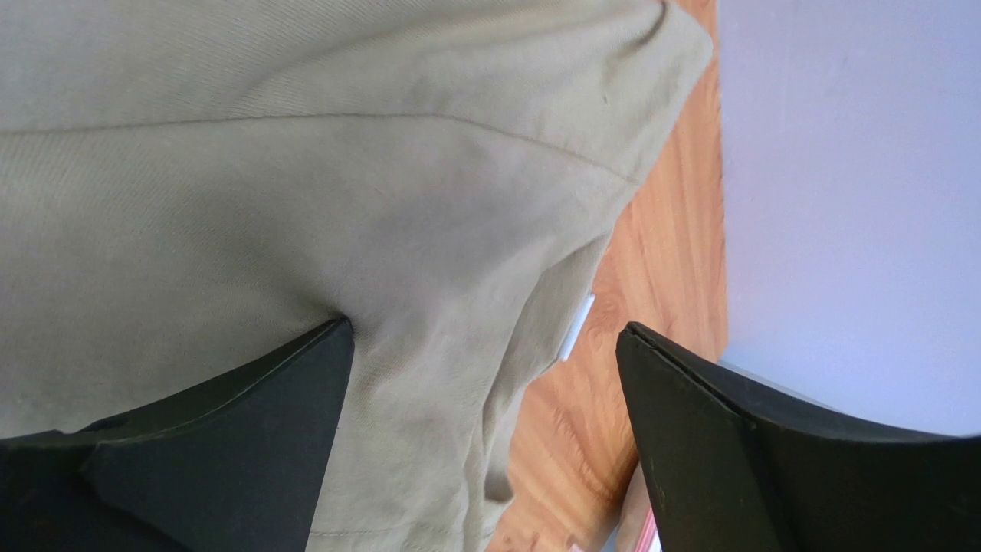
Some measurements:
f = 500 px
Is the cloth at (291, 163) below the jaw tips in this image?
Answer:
No.
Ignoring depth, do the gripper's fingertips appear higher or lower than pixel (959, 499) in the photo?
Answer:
Higher.
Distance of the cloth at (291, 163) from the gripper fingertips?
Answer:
Roughly 2.8 in.
